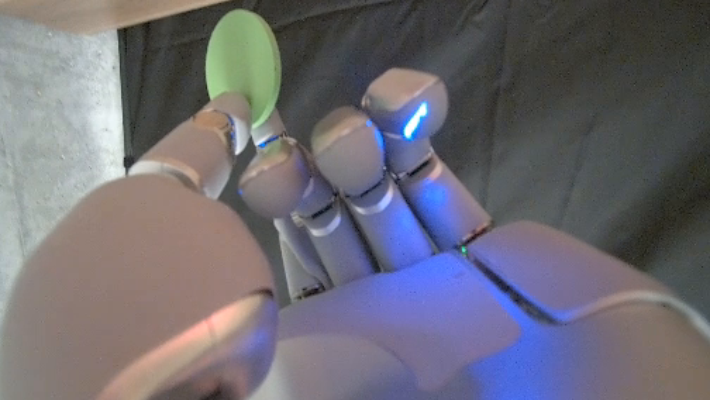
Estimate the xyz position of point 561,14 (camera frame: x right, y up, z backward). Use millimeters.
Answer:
(266, 223, -448)

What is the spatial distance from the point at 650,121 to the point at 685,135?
41mm

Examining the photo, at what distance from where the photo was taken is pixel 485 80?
0.480 m

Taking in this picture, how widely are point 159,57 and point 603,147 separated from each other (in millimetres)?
786

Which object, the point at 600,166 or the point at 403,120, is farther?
the point at 600,166

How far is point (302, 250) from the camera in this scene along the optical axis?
108mm

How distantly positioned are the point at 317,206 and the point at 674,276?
0.590 metres

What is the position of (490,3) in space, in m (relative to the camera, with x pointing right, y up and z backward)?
(0.183, 0.249, -0.460)

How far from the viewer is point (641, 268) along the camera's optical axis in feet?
1.591

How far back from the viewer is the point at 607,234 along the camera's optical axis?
0.485 meters

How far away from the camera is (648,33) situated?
17.13 inches

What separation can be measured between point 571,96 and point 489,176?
0.449 ft

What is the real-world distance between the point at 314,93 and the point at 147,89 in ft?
1.325

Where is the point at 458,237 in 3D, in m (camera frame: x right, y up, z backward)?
(0.029, -0.010, -0.095)

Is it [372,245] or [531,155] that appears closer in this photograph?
[372,245]

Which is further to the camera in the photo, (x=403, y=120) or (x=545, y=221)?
(x=545, y=221)

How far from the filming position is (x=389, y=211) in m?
0.095

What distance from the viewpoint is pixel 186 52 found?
0.598 m

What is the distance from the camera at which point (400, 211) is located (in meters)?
0.096

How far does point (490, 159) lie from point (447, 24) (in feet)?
0.633

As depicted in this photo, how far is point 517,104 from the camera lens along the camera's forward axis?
0.477 metres
